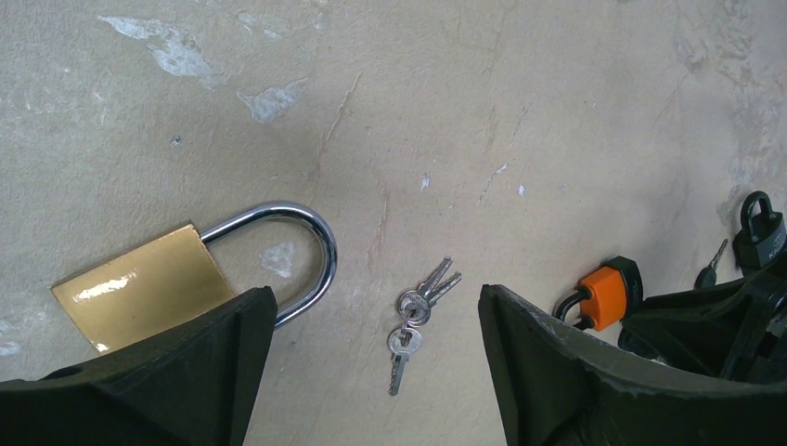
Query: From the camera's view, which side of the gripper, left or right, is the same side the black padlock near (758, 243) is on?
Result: right
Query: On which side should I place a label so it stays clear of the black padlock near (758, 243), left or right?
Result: left
